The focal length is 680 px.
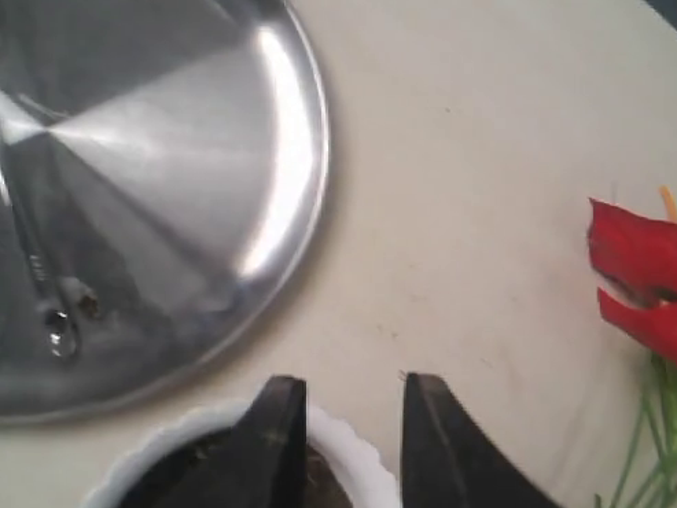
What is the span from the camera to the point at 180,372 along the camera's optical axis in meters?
0.309

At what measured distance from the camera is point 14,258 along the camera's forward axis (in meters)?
0.300

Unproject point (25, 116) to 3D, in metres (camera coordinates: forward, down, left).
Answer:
(0.307, -0.061, 0.139)

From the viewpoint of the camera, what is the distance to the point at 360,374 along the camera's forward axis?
346 millimetres

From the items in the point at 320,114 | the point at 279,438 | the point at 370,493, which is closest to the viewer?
the point at 279,438

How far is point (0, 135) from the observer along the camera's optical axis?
0.303 m

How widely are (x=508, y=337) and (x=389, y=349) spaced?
0.073m

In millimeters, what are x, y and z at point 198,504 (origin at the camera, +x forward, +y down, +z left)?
(77, 28, 16)

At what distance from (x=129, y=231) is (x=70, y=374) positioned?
67 millimetres

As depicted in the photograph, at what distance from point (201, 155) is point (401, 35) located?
0.441 ft

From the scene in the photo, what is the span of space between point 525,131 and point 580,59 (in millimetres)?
64

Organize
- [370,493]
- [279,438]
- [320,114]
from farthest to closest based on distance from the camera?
[320,114]
[370,493]
[279,438]

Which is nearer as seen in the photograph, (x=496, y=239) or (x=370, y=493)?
(x=370, y=493)

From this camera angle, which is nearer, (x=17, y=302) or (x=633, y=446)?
(x=17, y=302)

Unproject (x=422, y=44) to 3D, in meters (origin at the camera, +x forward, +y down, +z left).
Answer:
(0.379, -0.118, -0.047)

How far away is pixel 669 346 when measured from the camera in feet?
1.079

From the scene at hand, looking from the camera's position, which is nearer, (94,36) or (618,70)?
(94,36)

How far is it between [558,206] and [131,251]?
0.790 ft

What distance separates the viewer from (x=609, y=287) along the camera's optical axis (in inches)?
15.81

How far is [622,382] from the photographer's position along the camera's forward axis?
15.62 inches

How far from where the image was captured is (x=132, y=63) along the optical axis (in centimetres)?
32.3

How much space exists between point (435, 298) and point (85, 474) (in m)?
0.187

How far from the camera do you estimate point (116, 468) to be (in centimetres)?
24.6
